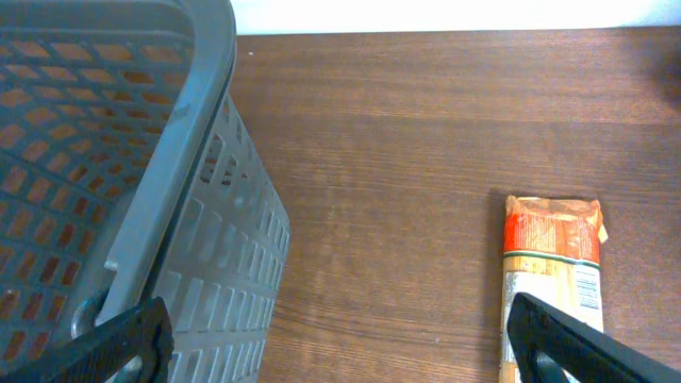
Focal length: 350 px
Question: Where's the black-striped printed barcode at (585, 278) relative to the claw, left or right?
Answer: right

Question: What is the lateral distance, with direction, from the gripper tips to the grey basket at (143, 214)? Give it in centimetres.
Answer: 6.9 cm to the left

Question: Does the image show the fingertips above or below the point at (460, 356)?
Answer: above

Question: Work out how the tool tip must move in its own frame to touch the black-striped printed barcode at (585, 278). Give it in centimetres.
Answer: 22.5 cm to the right, 13.8 cm down, 17.8 cm forward

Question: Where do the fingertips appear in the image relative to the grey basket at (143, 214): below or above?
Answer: below

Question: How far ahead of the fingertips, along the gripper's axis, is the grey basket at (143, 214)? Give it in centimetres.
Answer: 3.5 cm

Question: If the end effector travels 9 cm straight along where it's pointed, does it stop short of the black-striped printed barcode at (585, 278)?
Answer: yes

